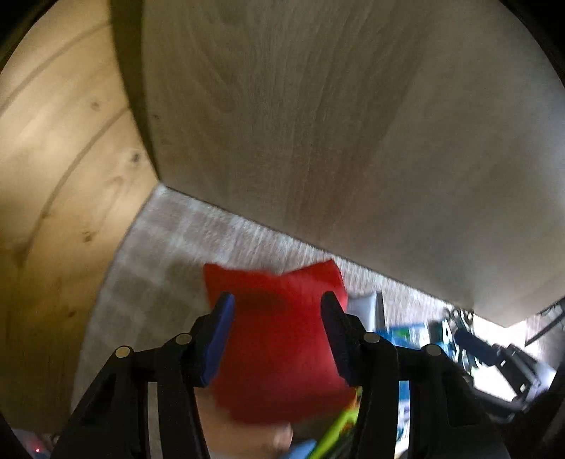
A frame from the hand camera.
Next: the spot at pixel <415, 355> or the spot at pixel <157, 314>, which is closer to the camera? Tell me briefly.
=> The spot at pixel <415, 355> sits closer.
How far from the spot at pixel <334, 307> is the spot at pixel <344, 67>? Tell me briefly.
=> approx 0.113 m
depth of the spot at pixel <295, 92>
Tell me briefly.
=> Its depth is about 0.093 m.
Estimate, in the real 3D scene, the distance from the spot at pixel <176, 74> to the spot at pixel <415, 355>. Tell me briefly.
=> Looks like 0.195 m.
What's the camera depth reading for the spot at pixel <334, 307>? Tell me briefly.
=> Approximately 0.098 m.
